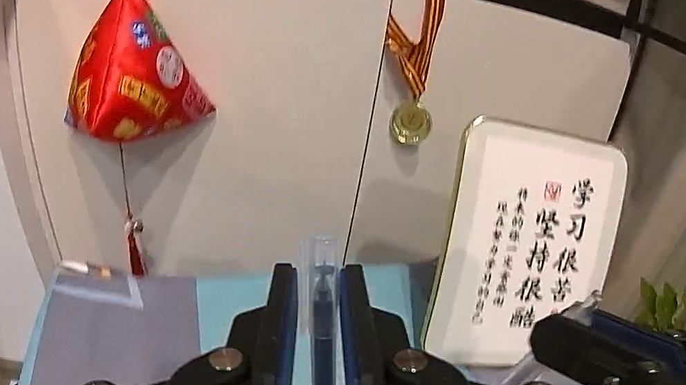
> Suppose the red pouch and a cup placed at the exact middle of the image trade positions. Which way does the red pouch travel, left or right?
right
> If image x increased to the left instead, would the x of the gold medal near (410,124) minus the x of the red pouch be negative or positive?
negative
